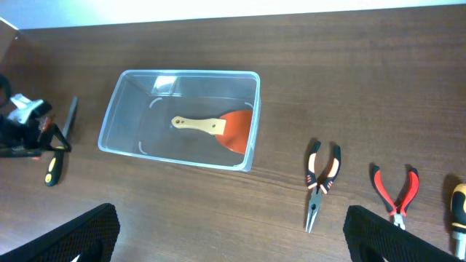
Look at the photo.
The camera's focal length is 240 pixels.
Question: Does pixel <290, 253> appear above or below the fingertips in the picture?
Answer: below

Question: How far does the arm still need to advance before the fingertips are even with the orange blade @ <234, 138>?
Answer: 0.374 meters

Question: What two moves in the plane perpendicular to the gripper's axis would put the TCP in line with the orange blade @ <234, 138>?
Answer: right: 0.004 meters and down: 0.151 meters

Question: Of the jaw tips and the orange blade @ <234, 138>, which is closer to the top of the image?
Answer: the orange blade @ <234, 138>

